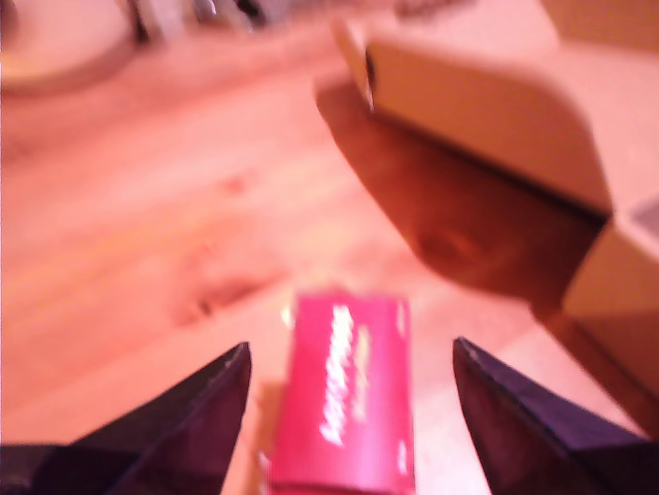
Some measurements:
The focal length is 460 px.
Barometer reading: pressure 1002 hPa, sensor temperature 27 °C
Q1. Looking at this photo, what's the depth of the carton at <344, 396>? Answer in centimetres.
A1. 13.7

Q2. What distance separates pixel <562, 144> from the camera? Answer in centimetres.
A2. 19.8

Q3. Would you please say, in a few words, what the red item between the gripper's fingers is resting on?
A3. A wooden surface

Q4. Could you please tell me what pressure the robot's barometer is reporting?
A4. 1002 hPa

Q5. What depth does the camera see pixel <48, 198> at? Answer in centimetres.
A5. 29.1

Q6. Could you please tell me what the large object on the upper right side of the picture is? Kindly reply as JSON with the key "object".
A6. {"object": "open cardboard box"}

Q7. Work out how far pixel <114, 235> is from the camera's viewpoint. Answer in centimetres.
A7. 27.0

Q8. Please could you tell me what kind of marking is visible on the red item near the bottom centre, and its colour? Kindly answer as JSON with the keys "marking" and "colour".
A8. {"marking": "writing", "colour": "white"}

